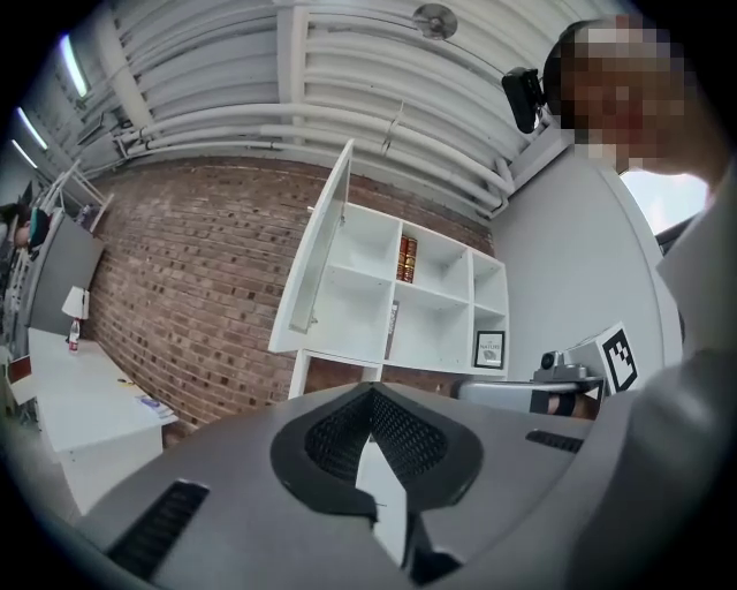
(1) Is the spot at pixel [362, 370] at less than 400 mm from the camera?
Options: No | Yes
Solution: No
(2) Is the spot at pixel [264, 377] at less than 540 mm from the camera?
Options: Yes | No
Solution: No
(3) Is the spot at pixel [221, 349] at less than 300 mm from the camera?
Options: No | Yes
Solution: No
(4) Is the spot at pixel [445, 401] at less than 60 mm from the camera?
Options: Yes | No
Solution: No
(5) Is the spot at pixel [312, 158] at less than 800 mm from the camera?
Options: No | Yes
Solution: No
